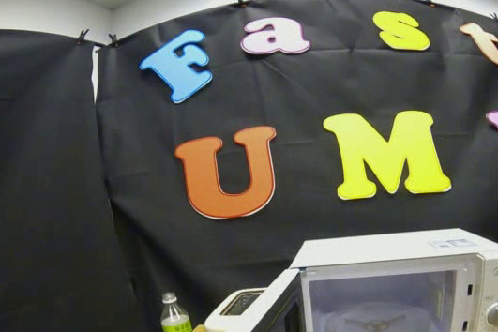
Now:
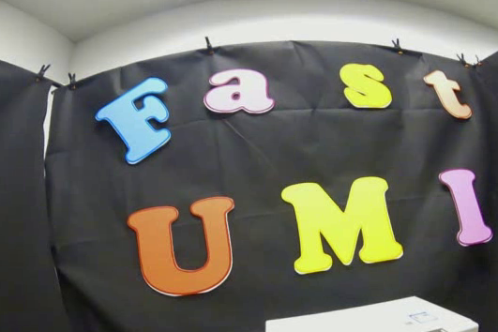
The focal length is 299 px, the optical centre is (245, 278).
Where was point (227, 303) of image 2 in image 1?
[270, 226]
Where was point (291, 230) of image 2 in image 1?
[333, 156]
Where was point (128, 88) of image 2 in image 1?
[168, 40]
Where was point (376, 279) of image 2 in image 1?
[423, 211]
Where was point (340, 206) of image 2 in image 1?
[384, 136]
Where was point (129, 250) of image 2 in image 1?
[177, 179]
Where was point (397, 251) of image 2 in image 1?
[444, 184]
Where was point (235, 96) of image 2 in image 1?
[271, 39]
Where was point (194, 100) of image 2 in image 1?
[232, 46]
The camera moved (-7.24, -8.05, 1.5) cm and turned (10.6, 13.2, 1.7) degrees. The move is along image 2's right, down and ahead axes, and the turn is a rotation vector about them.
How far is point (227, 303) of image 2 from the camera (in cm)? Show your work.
In image 1: (270, 226)
Lens distortion: too large to triangulate
Estimated depth ≈ 79.7 cm
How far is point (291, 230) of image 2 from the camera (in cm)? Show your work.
In image 1: (333, 156)
Lens distortion: too large to triangulate
Estimated depth ≈ 81.0 cm
